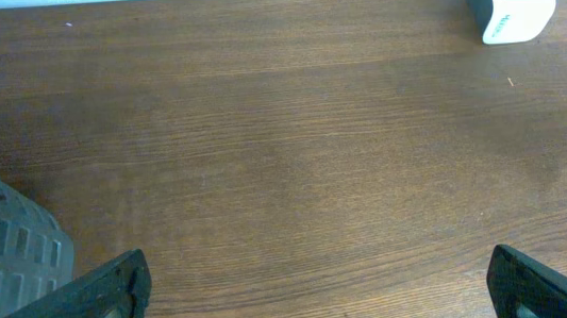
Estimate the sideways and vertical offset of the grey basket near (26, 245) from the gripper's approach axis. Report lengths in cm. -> left: 22.3, down: 11.0
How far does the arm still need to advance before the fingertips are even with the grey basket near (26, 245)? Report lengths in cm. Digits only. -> 12.7
